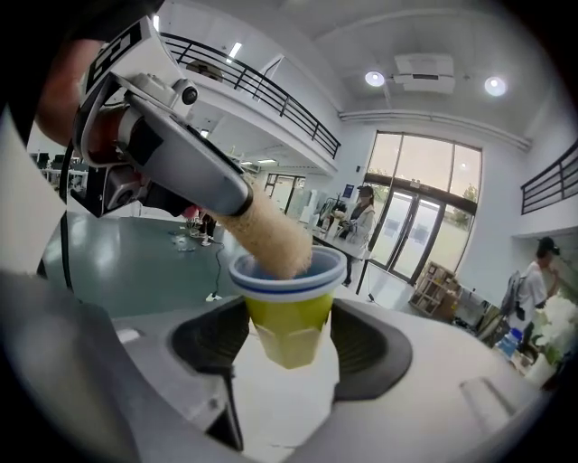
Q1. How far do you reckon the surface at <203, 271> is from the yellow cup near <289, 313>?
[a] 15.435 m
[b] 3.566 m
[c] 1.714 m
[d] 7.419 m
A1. [c]

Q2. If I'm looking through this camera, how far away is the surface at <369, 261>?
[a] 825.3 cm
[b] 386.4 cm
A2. [b]

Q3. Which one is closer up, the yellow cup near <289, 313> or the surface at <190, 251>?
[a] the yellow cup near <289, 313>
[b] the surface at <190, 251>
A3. [a]

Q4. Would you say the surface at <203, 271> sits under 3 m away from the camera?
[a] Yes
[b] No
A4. [a]

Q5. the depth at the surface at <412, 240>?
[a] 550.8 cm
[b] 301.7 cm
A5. [b]

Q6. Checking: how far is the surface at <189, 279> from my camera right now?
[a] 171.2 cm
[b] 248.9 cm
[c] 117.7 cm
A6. [c]

